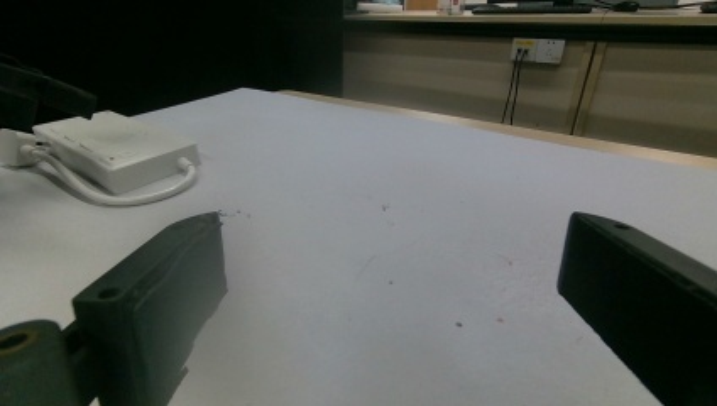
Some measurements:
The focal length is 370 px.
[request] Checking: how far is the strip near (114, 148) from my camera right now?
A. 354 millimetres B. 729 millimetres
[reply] A
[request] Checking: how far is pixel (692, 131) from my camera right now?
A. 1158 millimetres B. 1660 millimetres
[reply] A
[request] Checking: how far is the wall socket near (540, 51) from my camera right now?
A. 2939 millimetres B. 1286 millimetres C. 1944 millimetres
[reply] B
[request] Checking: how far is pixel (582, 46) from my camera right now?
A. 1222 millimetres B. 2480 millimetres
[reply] A
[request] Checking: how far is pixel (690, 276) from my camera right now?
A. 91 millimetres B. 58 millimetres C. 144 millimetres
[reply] B
